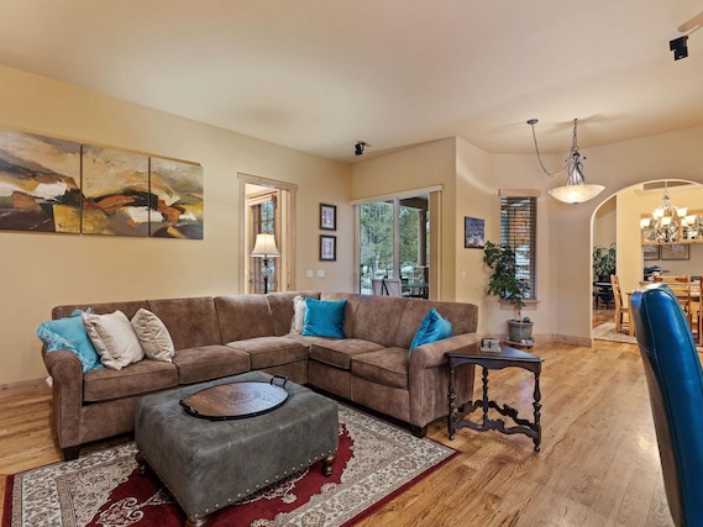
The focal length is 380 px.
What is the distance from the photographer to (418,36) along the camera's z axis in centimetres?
295

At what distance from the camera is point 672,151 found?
5.03m

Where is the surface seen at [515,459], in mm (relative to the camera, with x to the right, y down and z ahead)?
(1052, 1259, 2426)

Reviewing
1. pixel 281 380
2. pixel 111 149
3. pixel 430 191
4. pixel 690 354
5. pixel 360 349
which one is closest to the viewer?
pixel 690 354

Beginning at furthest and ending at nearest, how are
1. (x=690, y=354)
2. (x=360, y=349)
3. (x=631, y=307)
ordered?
(x=360, y=349)
(x=631, y=307)
(x=690, y=354)

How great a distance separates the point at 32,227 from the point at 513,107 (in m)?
5.11

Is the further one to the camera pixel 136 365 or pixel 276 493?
pixel 136 365

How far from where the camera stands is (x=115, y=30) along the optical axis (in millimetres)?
2874

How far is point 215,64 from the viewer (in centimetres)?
336

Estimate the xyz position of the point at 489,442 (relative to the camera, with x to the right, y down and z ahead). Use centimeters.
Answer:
(97, 126, 266)

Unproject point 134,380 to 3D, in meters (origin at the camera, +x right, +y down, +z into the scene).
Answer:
(-1.52, 0.82, 2.62)

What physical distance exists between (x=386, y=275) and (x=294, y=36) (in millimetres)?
4087

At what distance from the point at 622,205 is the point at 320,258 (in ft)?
22.0

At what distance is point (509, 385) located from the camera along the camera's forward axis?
3.88 meters

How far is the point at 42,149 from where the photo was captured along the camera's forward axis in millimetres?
3591

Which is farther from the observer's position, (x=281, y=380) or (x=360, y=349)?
(x=360, y=349)

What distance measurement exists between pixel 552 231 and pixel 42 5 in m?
6.52

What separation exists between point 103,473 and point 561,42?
4398 mm

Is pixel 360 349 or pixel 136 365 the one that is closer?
pixel 136 365

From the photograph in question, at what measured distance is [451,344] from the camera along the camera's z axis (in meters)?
2.85

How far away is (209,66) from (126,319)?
233 centimetres

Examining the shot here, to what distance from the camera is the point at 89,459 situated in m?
2.37

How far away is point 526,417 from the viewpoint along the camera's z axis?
3.05 meters
